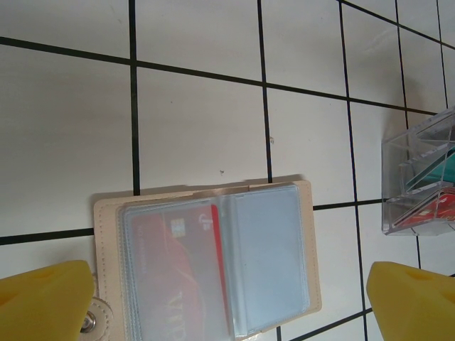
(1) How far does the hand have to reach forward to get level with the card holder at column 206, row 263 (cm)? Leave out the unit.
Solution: 6.4
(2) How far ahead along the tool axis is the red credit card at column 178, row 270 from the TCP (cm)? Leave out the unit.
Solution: 5.5
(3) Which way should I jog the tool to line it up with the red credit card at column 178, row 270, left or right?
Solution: left
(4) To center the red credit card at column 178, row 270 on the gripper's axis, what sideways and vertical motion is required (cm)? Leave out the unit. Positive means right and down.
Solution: (-3.0, 5.5)
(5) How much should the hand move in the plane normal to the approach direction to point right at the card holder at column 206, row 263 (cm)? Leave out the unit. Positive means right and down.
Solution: (-1.4, 5.8)
